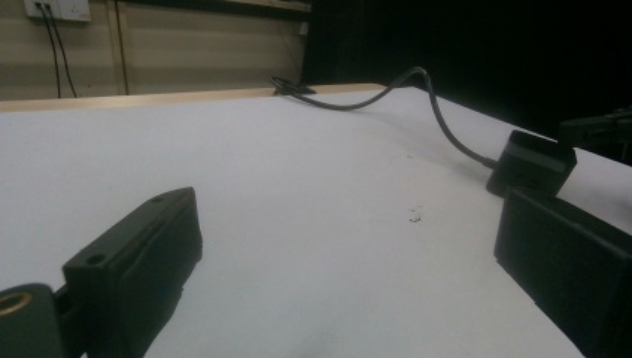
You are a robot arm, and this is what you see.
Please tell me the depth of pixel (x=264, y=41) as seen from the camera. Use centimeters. 160.9 cm.
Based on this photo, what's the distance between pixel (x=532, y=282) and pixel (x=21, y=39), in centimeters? 152.6 cm.
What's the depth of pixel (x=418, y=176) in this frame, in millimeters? 345 mm.
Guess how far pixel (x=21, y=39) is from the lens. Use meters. 1.079 m.
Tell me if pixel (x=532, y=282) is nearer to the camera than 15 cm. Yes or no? Yes.
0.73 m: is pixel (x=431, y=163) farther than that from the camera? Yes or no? No.
